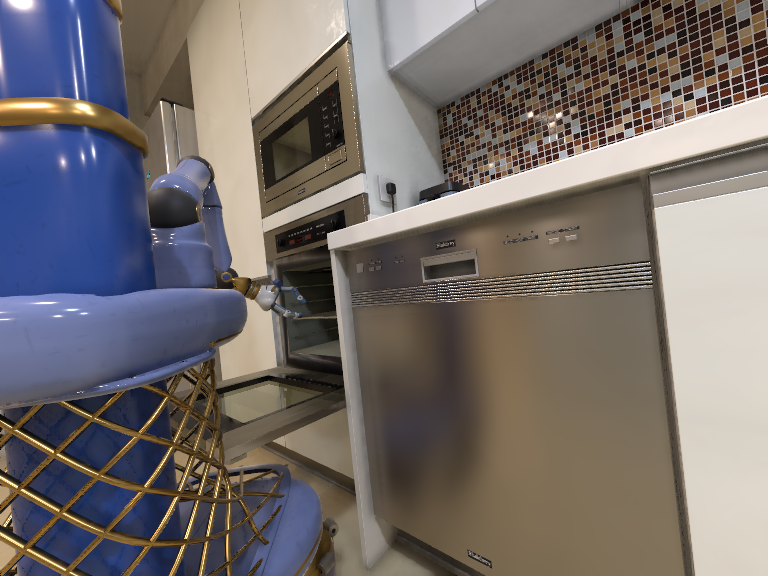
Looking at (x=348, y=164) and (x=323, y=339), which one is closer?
(x=348, y=164)

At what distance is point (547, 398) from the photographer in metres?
0.501

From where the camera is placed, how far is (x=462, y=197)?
530 mm

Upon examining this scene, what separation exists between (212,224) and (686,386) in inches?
42.80

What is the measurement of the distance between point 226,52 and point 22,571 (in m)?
1.790

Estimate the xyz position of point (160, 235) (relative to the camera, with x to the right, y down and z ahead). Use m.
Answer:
(-0.435, -0.102, 0.582)

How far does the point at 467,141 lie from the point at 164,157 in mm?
1570

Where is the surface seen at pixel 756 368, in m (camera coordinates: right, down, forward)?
(0.410, 0.089, 0.330)

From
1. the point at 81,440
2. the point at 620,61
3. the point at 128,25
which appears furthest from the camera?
the point at 128,25

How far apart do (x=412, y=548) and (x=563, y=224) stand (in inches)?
35.24

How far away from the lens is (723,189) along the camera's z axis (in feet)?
1.104

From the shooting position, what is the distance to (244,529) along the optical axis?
1.968 feet

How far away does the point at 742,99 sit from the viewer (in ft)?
2.497

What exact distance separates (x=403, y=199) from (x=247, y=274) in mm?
824

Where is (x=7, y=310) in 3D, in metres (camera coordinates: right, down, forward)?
(-0.368, 0.022, 0.292)

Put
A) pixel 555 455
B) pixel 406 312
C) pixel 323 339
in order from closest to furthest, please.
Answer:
pixel 555 455, pixel 406 312, pixel 323 339

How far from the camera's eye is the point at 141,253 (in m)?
0.419

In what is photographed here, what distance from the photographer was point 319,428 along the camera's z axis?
111.5 cm

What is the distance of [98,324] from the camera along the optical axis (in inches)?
12.61

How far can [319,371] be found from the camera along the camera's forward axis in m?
1.128

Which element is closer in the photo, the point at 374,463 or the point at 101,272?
the point at 101,272

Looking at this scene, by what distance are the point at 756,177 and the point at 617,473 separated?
0.418 m

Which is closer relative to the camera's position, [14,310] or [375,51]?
[14,310]
